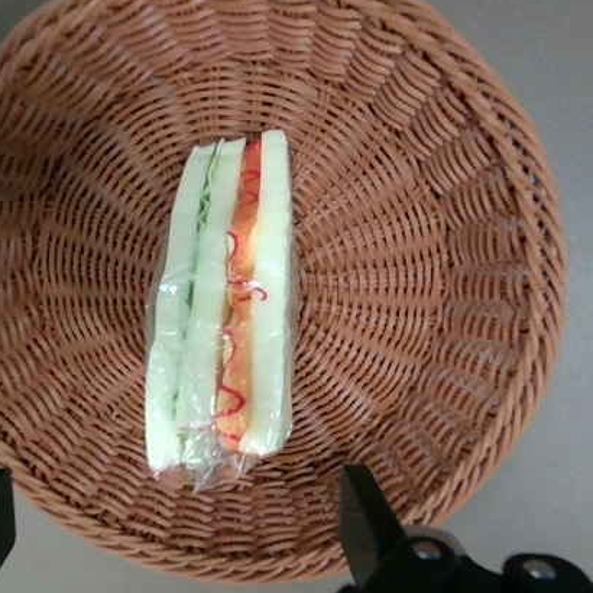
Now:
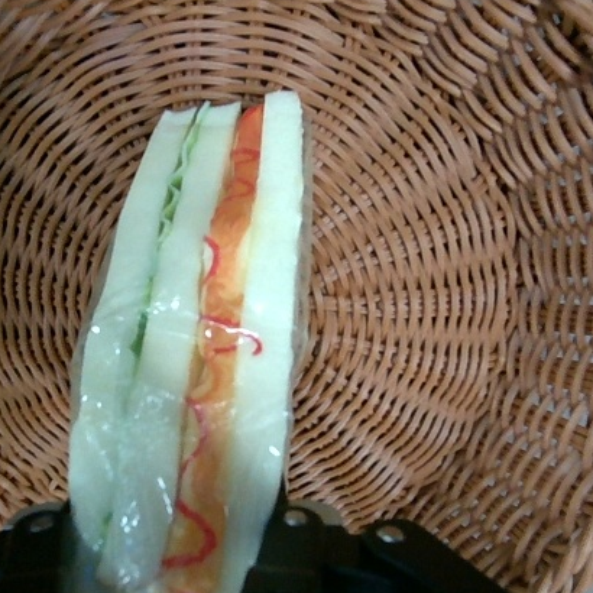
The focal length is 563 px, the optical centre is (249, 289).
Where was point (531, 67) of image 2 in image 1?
[441, 114]
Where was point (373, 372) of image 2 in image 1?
[344, 327]
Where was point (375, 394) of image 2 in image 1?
[345, 343]
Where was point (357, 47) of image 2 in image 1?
[328, 97]
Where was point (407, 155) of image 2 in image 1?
[364, 173]
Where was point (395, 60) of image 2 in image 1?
[355, 105]
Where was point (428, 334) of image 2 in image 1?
[383, 300]
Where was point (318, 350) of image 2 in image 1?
[304, 312]
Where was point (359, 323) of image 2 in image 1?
[332, 292]
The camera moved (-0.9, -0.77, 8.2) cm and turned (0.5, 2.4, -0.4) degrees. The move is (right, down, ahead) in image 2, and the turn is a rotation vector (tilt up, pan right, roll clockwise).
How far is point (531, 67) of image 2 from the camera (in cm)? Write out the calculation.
Same point in image 1: (441, 114)
Lens distortion: small
Corrected for the turn = (441, 114) rotated by (-0.5, -2.4, 0.4) degrees = (416, 123)
Shift in x = 416 - 531 = -115 px
Pixels from centre = 416 - 249 = 167 px
Depth = (focal length * move right - pixels from centre * move ahead) / shift = (563 * (-0.9) - 167 * 8.2) / (-115) = (-506.7 - 1369.4) / (-115) = -1876.1 / (-115) = 16.3 cm
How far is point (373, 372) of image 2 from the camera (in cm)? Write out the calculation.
Same point in image 1: (344, 327)
Lens distortion: small
Corrected for the turn = (344, 327) rotated by (-0.5, -2.4, 0.4) degrees = (320, 332)
Shift in x = 320 - 373 = -53 px
Pixels from centre = 320 - 249 = 71 px
Depth = (focal length * move right - pixels from centre * move ahead) / shift = (563 * (-0.9) - 71 * 8.2) / (-53) = (-506.7 - 582.2) / (-53) = -1088.9 / (-53) = 20.5 cm
